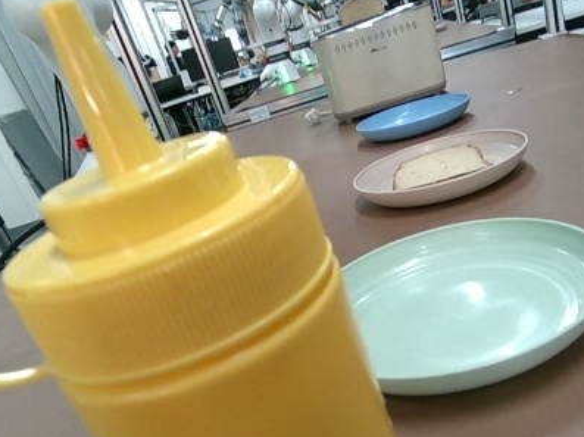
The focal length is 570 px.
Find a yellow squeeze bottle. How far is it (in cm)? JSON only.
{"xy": [178, 297], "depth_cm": 9.1}
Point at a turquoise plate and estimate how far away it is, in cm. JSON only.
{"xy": [464, 305], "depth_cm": 37.4}
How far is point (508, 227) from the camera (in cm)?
42.0
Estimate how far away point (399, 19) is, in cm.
111.8
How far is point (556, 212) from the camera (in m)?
0.48
